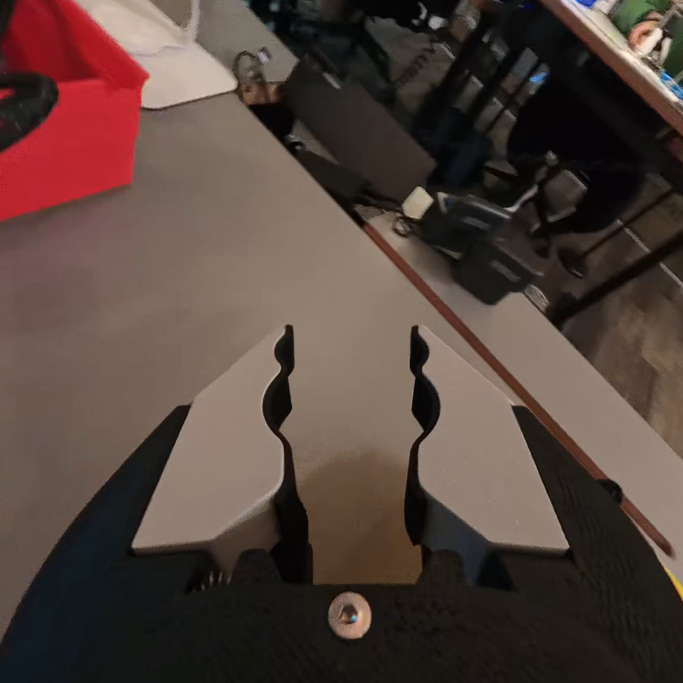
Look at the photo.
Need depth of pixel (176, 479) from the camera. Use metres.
0.074
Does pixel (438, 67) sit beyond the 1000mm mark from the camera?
Yes.
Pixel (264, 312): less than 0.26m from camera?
No.
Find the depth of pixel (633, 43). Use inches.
53.4
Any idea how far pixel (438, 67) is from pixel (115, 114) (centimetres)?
355.0
